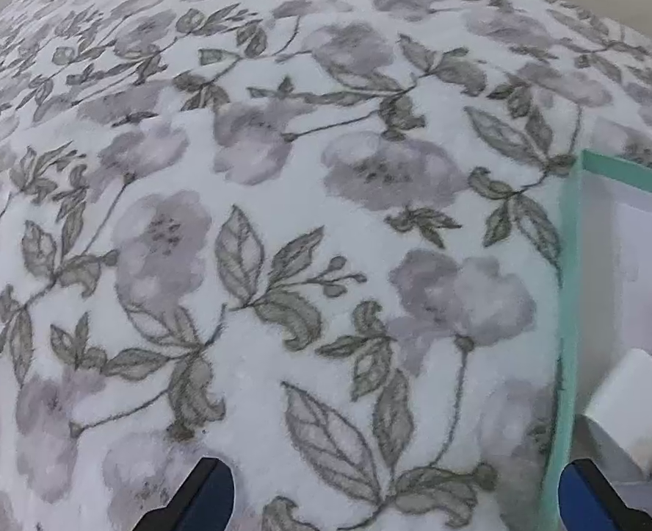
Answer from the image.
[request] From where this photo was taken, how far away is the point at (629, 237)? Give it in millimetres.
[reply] About 205 millimetres from the camera.
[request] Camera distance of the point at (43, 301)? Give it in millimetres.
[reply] 224 millimetres from the camera.
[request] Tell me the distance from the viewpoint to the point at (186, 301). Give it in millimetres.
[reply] That's 213 millimetres.
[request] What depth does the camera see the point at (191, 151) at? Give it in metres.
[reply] It's about 0.263 metres away.
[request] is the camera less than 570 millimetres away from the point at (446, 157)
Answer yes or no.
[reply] yes
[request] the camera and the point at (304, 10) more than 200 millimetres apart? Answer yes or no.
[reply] yes
